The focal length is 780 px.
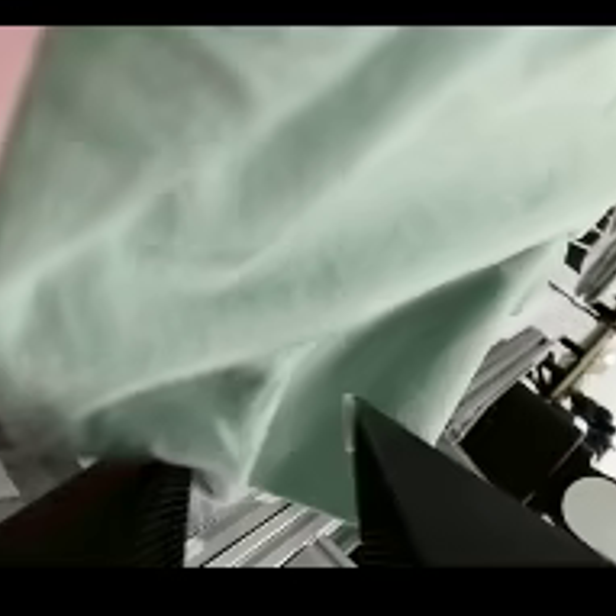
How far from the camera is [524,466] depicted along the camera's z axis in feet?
2.118

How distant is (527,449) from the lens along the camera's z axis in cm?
64.6

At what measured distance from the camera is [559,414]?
2.147 feet

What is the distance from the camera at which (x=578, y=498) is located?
25.52 inches

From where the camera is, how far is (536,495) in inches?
25.38

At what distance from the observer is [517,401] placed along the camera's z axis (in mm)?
654

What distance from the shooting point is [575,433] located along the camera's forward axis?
64.5 cm
